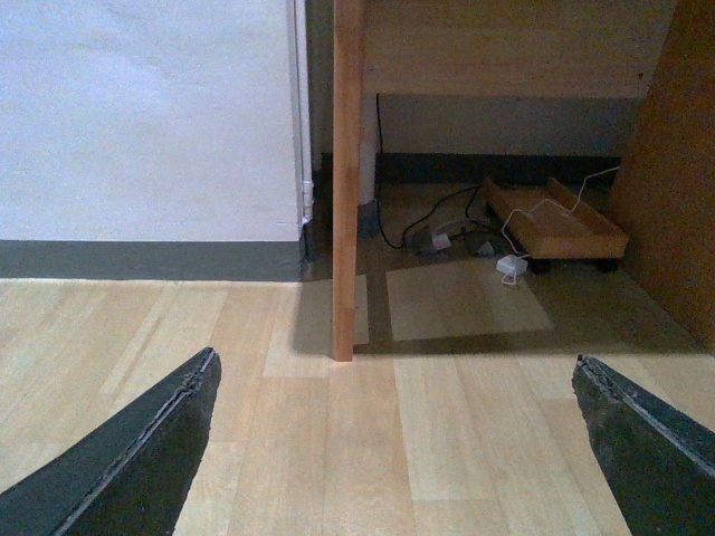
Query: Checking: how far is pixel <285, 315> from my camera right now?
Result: Approximately 0.992m
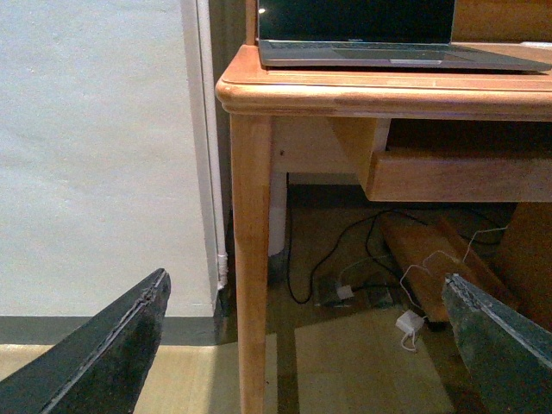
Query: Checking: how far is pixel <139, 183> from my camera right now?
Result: Approximately 0.667m
